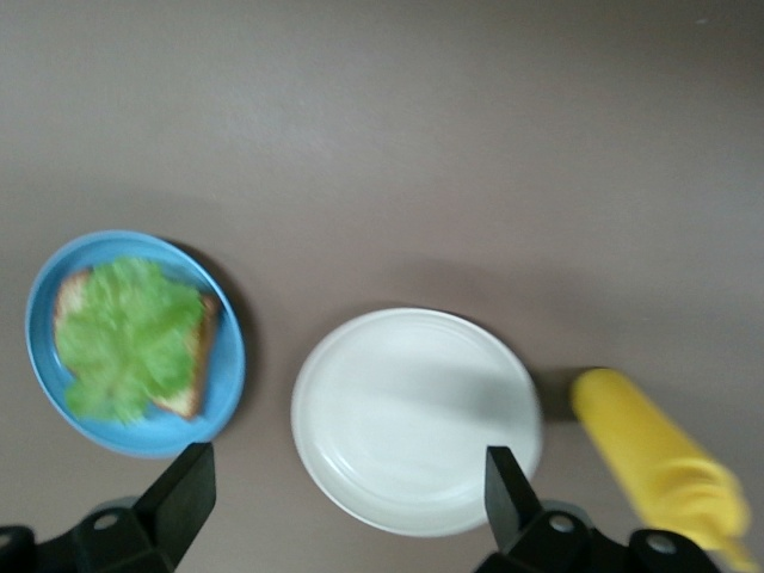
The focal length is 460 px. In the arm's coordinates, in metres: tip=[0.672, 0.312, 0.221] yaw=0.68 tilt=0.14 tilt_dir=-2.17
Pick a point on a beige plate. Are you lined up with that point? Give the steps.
Beige plate: pixel (412, 418)
Spot straight below the gripper: (404, 323)
Offset right in the picture ~ 0.006 m
Offset up in the picture ~ -0.087 m
Picture right, in the arm's axes = (cos(yaw), sin(yaw)) = (cos(0.68), sin(0.68)) = (0.778, 0.629)
Picture up, in the arm's axes = (-sin(yaw), cos(yaw)) = (-0.629, 0.778)
Move = offset right * picture right + offset up * picture up = 0.006 * (0.778, 0.629) + (-0.087) * (-0.629, 0.778) = (0.059, -0.064) m
Target = tip + move = (0.672, 0.312) + (0.059, -0.064) = (0.731, 0.248) m
Distance to move = sqrt(0.059**2 + (-0.064)**2) = 0.087 m
Lined up (within 0.02 m)? 0.087 >= 0.02, so no
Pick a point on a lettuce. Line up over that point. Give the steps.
Lettuce: pixel (125, 334)
Spot straight below the gripper: (404, 323)
Offset right in the picture ~ -0.226 m
Offset up in the picture ~ -0.010 m
Picture right, in the arm's axes = (cos(yaw), sin(yaw)) = (cos(0.68), sin(0.68)) = (0.778, 0.629)
Picture up, in the arm's axes = (-sin(yaw), cos(yaw)) = (-0.629, 0.778)
Move = offset right * picture right + offset up * picture up = -0.226 * (0.778, 0.629) + (-0.010) * (-0.629, 0.778) = (-0.170, -0.150) m
Target = tip + move = (0.672, 0.312) + (-0.170, -0.150) = (0.502, 0.162) m
Distance to move = sqrt((-0.170)**2 + (-0.150)**2) = 0.227 m
Lined up before the move (within 0.02 m)? 0.227 >= 0.02, so no
